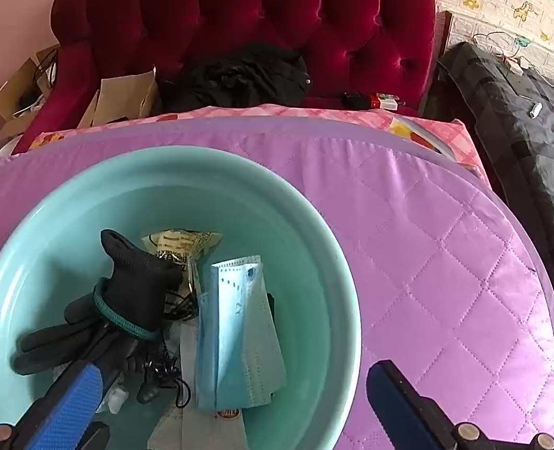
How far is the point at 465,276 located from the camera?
0.849 feet

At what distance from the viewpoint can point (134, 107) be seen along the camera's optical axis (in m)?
0.868

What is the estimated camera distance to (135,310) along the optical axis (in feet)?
0.604

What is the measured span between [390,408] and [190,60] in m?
1.049

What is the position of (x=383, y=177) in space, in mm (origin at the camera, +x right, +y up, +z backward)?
(111, 52, -323)

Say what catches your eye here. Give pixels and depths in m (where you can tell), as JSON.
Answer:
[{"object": "yellow packet", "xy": [184, 245], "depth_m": 0.247}, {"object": "quilt", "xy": [451, 273], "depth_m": 0.261}, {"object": "thin black cord", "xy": [163, 367]}, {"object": "basin", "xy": [326, 242], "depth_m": 0.182}, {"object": "grey sachet", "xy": [200, 435], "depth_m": 0.175}, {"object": "mask", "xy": [237, 330], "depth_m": 0.181}]

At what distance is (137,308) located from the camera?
0.607 ft

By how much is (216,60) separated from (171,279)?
0.812 metres

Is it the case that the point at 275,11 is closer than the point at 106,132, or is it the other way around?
the point at 106,132

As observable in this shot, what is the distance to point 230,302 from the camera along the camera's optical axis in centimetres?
17.4

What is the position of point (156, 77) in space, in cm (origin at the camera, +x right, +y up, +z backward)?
(-36.6, 48.8, -90.9)

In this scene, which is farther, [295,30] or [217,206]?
[295,30]

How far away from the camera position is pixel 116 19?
0.785 meters

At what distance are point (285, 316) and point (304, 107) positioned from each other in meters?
0.850

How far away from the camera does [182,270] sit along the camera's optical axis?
0.220 m

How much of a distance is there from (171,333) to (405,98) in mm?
1063

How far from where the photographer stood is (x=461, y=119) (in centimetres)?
98.1

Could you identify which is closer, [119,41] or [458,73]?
[119,41]
